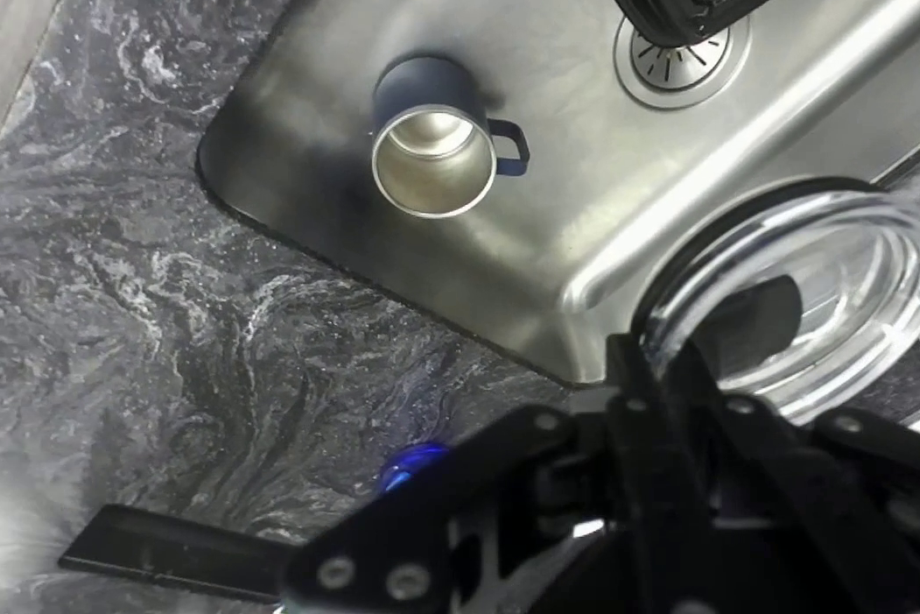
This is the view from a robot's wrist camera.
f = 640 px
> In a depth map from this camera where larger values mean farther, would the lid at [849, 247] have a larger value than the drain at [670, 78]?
no
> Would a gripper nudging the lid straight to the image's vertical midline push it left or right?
left
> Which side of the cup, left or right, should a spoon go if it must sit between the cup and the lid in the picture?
right
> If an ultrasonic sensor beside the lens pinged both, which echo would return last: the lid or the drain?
the drain
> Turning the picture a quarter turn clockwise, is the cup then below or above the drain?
above
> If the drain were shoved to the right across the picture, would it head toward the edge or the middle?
the edge
